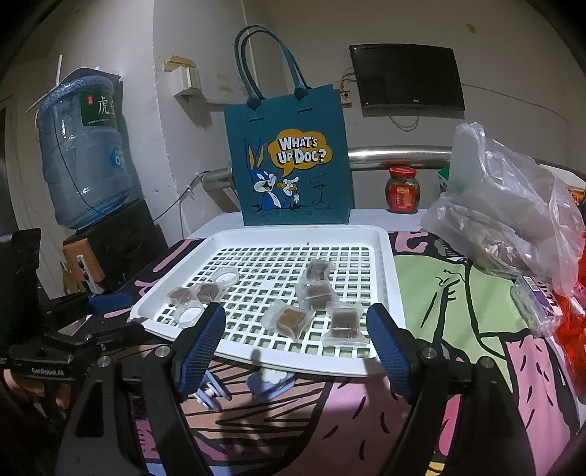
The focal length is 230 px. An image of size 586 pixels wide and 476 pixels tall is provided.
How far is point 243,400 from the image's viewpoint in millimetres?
161

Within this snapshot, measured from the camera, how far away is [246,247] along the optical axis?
0.41m

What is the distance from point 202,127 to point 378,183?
125.6 cm

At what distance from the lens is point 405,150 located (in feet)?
1.56

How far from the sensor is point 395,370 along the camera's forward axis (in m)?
0.07

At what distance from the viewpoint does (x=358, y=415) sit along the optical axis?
135mm

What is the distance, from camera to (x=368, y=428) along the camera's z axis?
12.1cm

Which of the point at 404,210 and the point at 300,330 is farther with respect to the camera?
the point at 404,210

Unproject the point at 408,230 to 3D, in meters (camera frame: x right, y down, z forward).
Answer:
(0.226, -0.029, 0.406)

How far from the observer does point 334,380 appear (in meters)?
0.17

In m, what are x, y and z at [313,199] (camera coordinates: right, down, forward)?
(0.043, -0.103, 0.492)

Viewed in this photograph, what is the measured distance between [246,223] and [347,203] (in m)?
0.25

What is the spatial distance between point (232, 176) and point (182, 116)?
25.5 cm

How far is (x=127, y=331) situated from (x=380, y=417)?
206 millimetres

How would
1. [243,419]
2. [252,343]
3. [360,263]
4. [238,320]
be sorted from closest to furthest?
[243,419] → [252,343] → [238,320] → [360,263]

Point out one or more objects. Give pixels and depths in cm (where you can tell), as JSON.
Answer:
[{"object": "water bottle", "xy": [84, 150]}, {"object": "blue felt bag", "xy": [289, 165], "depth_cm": 48.0}, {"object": "white perforated tray", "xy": [388, 278], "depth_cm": 22.9}, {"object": "red-lidded jar", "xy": [403, 190], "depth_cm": 45.3}]

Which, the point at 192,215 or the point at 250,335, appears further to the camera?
the point at 192,215

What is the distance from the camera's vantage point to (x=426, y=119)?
4.045 feet
